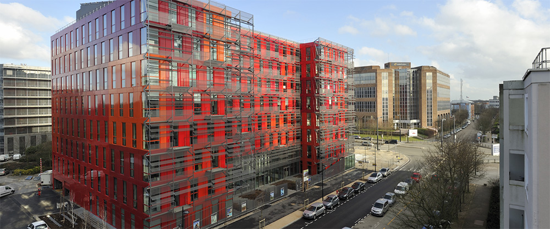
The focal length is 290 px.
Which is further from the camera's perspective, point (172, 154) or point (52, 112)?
point (52, 112)

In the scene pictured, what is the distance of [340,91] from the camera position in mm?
48562

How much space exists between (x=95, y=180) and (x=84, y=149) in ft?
14.6

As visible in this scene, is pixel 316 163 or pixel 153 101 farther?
pixel 316 163

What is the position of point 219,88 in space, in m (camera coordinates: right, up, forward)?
(-5.32, 2.46, 27.50)

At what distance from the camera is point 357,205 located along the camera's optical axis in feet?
105

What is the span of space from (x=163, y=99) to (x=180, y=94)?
5.31ft

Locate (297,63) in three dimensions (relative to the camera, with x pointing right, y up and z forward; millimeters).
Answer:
(3502, 7763, 44281)

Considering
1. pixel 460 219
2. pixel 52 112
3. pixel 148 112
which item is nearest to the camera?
pixel 148 112

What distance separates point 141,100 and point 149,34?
16.9ft

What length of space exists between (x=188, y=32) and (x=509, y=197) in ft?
77.4

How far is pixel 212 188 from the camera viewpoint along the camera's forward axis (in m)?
26.3

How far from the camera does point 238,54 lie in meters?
30.3

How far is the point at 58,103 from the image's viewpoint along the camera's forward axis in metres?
37.3

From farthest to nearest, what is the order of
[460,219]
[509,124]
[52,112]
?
[52,112] → [460,219] → [509,124]

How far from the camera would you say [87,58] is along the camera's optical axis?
3019 cm

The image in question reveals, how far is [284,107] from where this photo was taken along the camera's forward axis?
42406 millimetres

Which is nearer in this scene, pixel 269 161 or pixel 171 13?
pixel 171 13

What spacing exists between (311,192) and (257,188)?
6916 mm

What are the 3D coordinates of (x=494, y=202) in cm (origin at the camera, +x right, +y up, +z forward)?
(2184, -880, 2869)

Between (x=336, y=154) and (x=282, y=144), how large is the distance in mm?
10548

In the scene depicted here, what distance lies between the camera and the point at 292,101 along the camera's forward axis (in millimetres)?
43781

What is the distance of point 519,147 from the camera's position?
1177 centimetres
